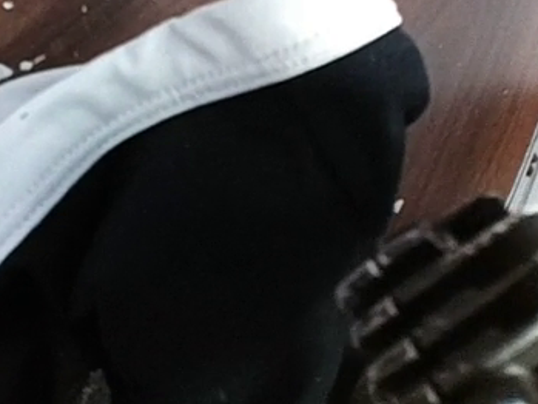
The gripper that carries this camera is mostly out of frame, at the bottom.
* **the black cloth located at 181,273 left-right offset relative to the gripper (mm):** left by 12
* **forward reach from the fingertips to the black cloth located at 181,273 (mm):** 28
